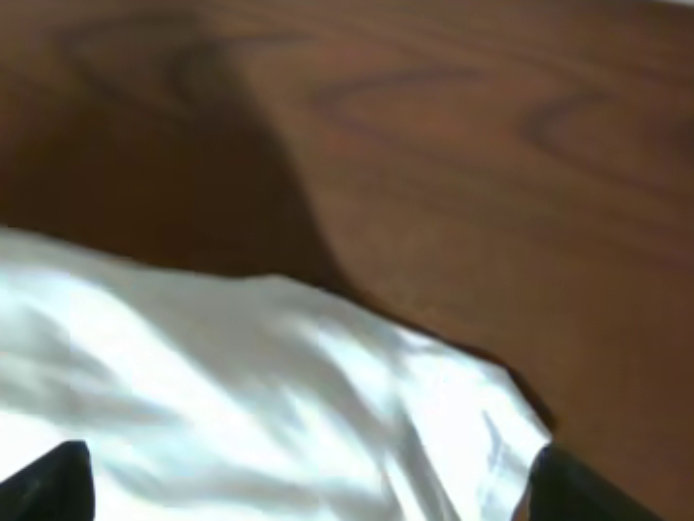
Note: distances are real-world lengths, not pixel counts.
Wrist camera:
Query: I'd like to know the distance between the point at (576, 208) and the point at (628, 372). Answer in a sentence.
Result: The distance of the point at (576, 208) from the point at (628, 372) is about 0.096 meters.
Query: camera to the point at (628, 372) distance pls
Answer in a sentence.
Result: As far as I can tell, the point at (628, 372) is 0.356 meters from the camera.
Query: How far is the point at (543, 90) away from the point at (422, 189)? Answer in a sentence.
Result: The straight-line distance between the point at (543, 90) and the point at (422, 189) is 0.093 meters.
Query: What's the 3D distance the point at (667, 347) to the point at (370, 391)? Answer in a sentence.
Result: Between the point at (667, 347) and the point at (370, 391), the distance is 0.166 meters.
Query: Say whether the point at (543, 90) is located less than 0.2 meters from the camera that shot this. Yes or no?
Result: No
Query: Give the depth of the point at (422, 189) relative to the camera. Answer in a sentence.
Result: Looking through the camera, the point at (422, 189) is about 0.390 meters away.
